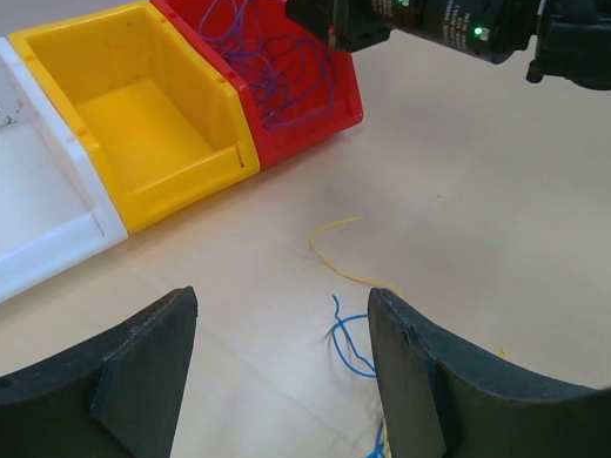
What's the remaining forward stroke to the yellow bin @ (156, 116)? A rough figure will do.
=> 286 mm
The white bin @ (18, 209) sits on which side of the fingers, left or right?
=> left
How far are you from the red bin @ (185, 7)? Measure from the fingertips. A rough figure will do.
=> 375 mm
What's the left-right separation from the fingertips to the yellow bin @ (156, 116)? A rough figure will do.
=> left: 128 mm
Forward distance along the gripper's axis, fingertips to the white bin @ (18, 209)? A rough figure will do.
=> 171 mm
